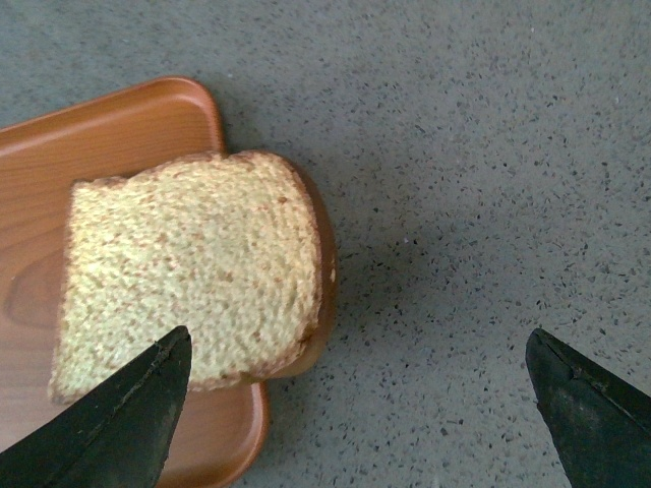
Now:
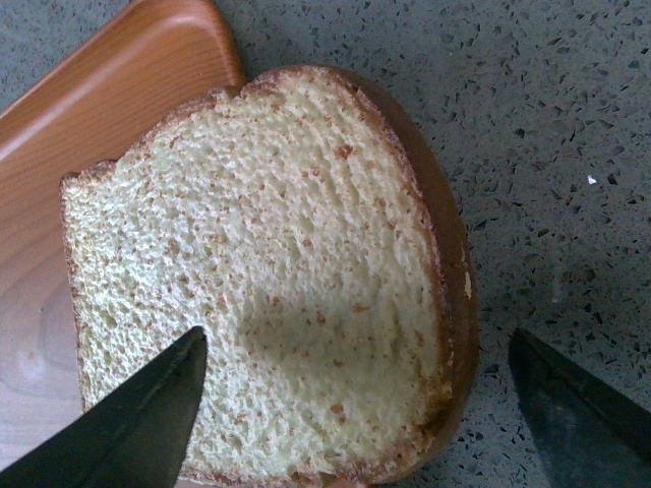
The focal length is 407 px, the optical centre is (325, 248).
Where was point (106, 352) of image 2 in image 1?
[89, 305]
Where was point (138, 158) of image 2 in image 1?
[147, 179]
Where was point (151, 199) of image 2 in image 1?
[152, 206]
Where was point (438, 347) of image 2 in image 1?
[313, 300]
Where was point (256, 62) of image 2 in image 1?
[231, 136]
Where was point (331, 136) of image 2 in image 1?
[277, 191]
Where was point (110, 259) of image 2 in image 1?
[108, 241]
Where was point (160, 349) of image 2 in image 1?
[138, 302]
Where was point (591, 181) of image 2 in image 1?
[406, 241]
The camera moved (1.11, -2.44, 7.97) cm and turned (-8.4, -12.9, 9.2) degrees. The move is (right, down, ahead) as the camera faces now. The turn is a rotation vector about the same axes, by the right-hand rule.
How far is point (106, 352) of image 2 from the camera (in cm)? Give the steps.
Same point in image 1: (89, 305)
Lens distortion: small
Corrected for the turn = (89, 305) rotated by (8.4, 12.9, -9.2) degrees = (207, 269)
Shift in x = 207 − 106 = 101 px
Pixels from centre = 207 − 325 = -118 px
Depth = (focal length × move right − pixels from centre × move ahead) ÷ shift = (407 × 1.11 − (-118) × 7.97) ÷ 101 = (451.77 − (-940.46)) ÷ 101 = 1392.23 ÷ 101 = 13.8 cm
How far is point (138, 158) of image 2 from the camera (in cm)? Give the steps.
Same point in image 1: (147, 179)
Lens distortion: small
Corrected for the turn = (147, 179) rotated by (8.4, 12.9, -9.2) degrees = (231, 144)
Shift in x = 231 − 138 = 93 px
Pixels from centre = 231 − 325 = -94 px
Depth = (focal length × move right − pixels from centre × move ahead) ÷ shift = (407 × 1.11 − (-94) × 7.97) ÷ 93 = (451.77 − (-749.18)) ÷ 93 = 1200.95 ÷ 93 = 12.9 cm
